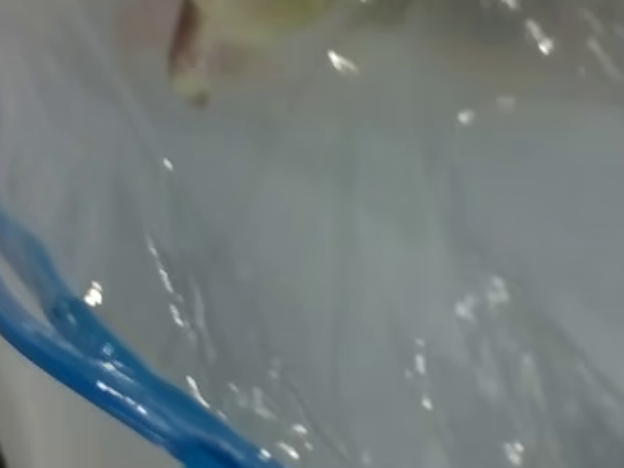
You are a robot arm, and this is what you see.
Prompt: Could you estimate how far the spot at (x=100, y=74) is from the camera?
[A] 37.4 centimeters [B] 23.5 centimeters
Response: A

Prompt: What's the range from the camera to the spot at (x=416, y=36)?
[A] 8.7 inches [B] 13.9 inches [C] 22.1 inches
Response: A

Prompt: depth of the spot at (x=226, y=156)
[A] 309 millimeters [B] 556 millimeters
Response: A

